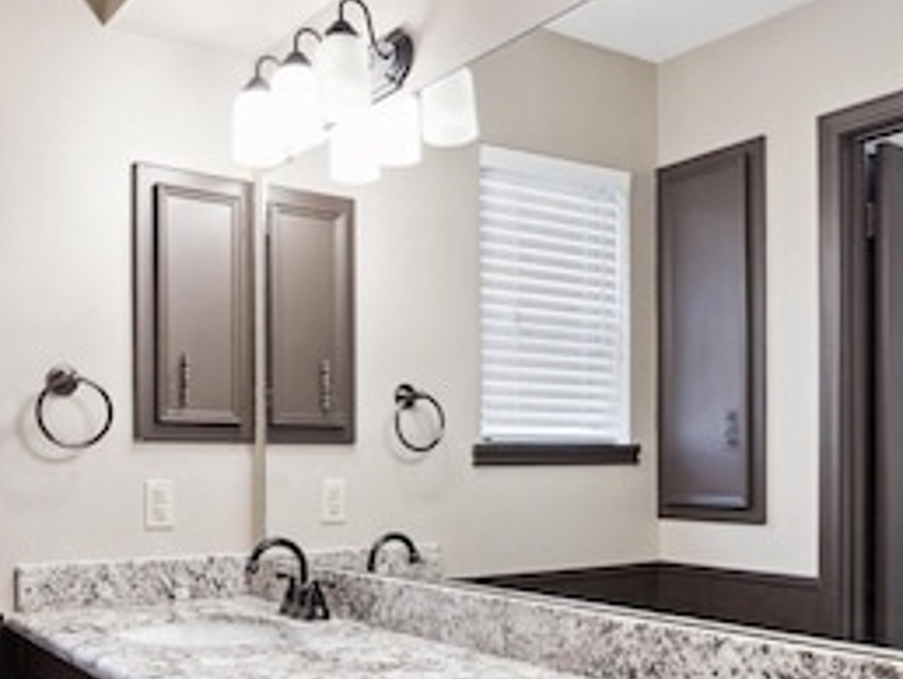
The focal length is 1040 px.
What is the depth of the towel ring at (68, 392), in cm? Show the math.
Opposite edges: (72, 367), (72, 452)
Real size ≈ 20.3 cm
Size in the image = 452 - 367 = 85 px
Depth = focal length · real size / size in the image = 1040 · 20.3 / 85 = 248.4 cm
